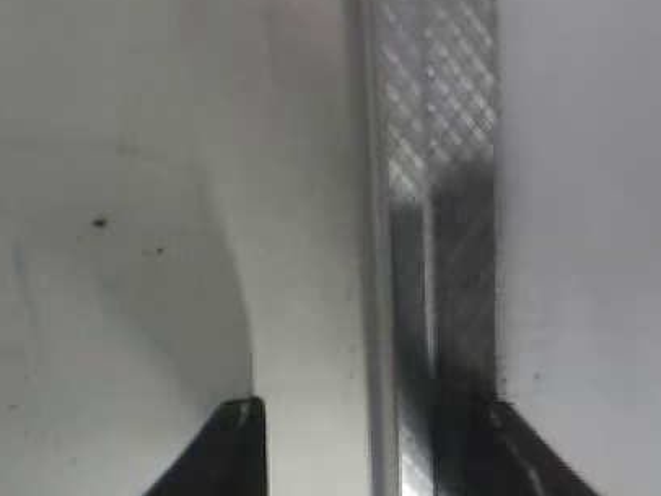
Checking: how far is the point at [634, 389] from my camera right now? Answer: The z-distance from the camera to the point at [634, 389] is 13.2 centimetres.
Checking: how far is the point at [456, 309] from my camera right now? Answer: The z-distance from the camera to the point at [456, 309] is 12.3 centimetres.
Checking: how far is the point at [381, 443] from my camera right now? Answer: The z-distance from the camera to the point at [381, 443] is 13.5 centimetres.
Checking: how far is the point at [109, 101] from my camera right now? Answer: The z-distance from the camera to the point at [109, 101] is 11.5 centimetres.
